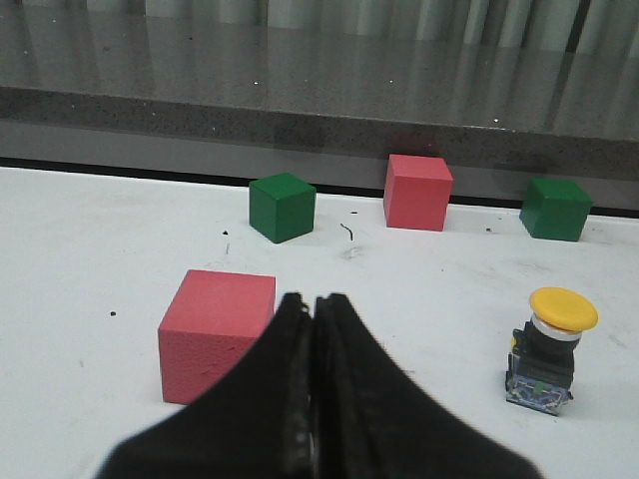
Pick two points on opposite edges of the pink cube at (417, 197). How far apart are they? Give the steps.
Actual size ≈ 7.9 cm
Opposite edges: (415, 229), (420, 157)
Apparent size = √((420 − 415)² + (229 − 157)²) = 72 px
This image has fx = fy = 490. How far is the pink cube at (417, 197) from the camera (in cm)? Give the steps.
Distance = focal length × actual size ÷ apparent size = 490 × 7.9 ÷ 72 = 53.8 cm
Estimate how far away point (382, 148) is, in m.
0.556
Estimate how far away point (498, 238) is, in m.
0.517
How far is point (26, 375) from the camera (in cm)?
31.3
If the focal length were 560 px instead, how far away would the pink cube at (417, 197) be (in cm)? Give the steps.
Distance = focal length × actual size ÷ apparent size = 560 × 7.9 ÷ 72 = 61.4 cm
